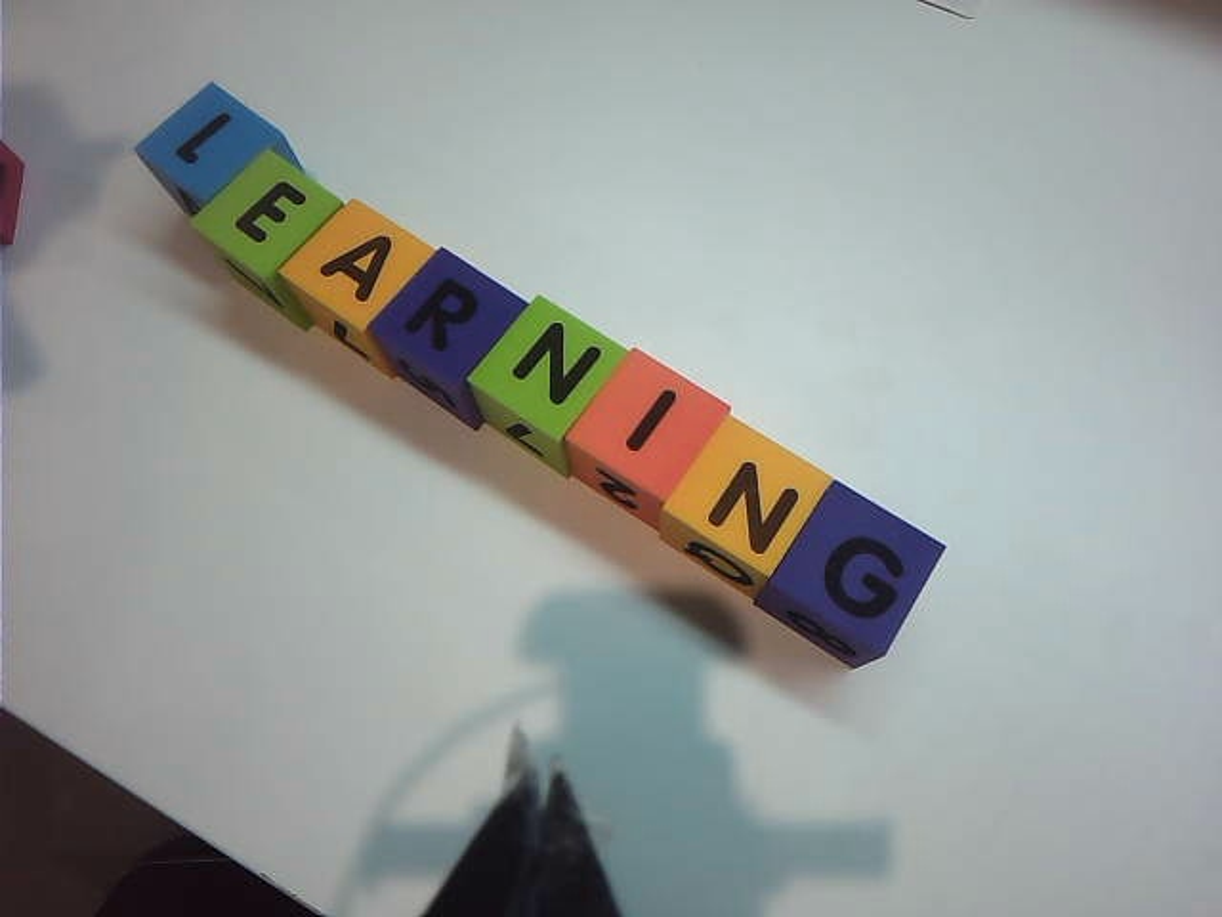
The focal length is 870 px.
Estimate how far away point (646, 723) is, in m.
0.37
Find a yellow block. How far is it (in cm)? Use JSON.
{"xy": [749, 495], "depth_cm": 34.9}
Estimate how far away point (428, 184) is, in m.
0.46
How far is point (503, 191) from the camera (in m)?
0.46
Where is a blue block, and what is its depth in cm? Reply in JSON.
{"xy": [197, 151], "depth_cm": 40.7}
